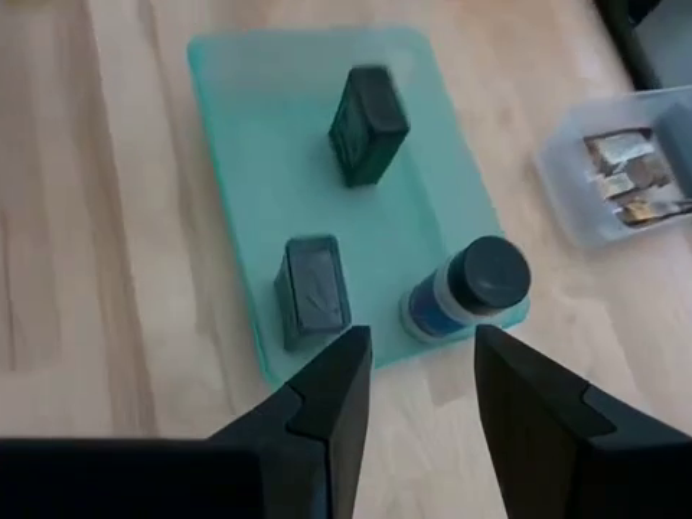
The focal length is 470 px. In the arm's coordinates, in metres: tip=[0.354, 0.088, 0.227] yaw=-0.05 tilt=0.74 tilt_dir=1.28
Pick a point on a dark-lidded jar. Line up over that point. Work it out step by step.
Dark-lidded jar: pixel (473, 283)
Spot straight below the gripper: (321, 403)
Gap right in the image ≈ 0.073 m
Gap up in the image ≈ 0.060 m
Image right, in the arm's axes = (cos(yaw), sin(yaw)) = (cos(-0.05), sin(-0.05)) = (0.999, -0.050)
Image up, in the arm's axes = (-sin(yaw), cos(yaw)) = (0.050, 0.999)
Move = gap right · image right + gap up · image up = 0.073 · (0.999, -0.050) + 0.060 · (0.050, 0.999) = (0.076, 0.056) m
Goal = tip + move = (0.354, 0.088) + (0.076, 0.056) = (0.430, 0.144) m
Length of the move = √(0.076² + 0.056²) = 0.094 m
Lined up to begin with (within 0.02 m)? 0.094 ≥ 0.02, so no
